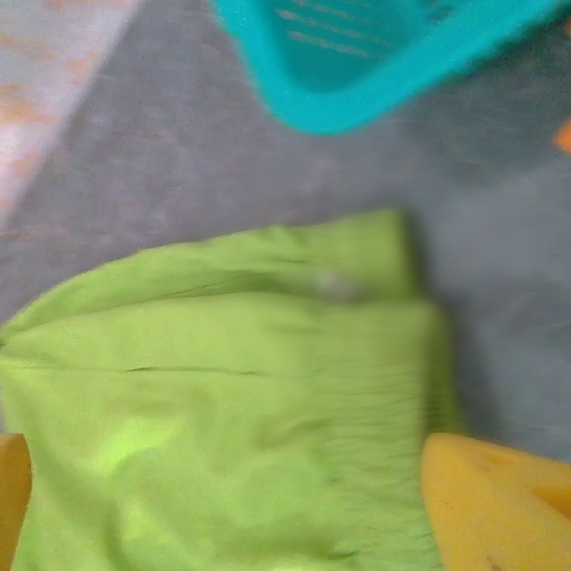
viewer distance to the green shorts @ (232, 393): 28.3 centimetres
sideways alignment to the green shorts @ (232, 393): right by 0.4 centimetres
